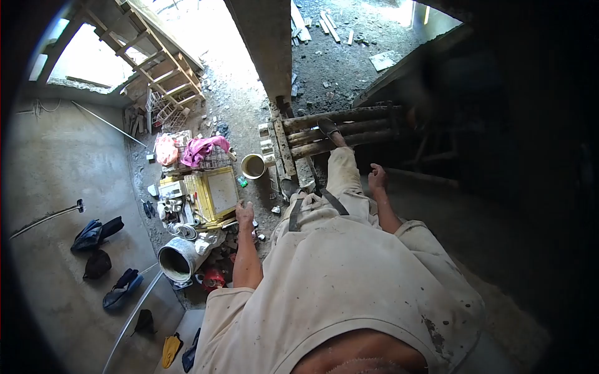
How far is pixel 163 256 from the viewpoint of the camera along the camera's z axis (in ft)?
6.935

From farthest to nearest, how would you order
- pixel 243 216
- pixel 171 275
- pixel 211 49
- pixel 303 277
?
pixel 211 49 → pixel 171 275 → pixel 243 216 → pixel 303 277

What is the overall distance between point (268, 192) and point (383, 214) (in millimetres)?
2348

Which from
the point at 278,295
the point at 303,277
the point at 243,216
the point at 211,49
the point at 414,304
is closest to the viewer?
the point at 414,304

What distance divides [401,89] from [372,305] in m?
1.714

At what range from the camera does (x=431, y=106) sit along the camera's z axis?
4.189 feet

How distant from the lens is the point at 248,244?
1.672 feet

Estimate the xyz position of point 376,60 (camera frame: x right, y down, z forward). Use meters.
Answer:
(1.367, -2.320, 2.625)

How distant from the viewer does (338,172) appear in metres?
0.746

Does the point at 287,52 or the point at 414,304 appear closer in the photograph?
the point at 414,304

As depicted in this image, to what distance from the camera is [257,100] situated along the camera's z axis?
8.586ft

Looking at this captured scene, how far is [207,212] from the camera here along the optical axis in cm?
224.6

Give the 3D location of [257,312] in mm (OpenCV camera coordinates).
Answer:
(-56, 165, 217)

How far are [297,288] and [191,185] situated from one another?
2.333 m

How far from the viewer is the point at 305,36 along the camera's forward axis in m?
2.538

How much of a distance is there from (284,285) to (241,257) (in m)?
0.238

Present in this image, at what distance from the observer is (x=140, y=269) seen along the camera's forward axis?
2.187m

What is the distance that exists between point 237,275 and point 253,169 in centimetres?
227.8

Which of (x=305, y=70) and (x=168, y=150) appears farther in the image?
(x=305, y=70)

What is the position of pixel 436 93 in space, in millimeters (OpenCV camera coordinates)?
(1216, -865, 1214)

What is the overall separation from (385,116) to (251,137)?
2.001 meters

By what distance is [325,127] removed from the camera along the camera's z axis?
119.6 cm
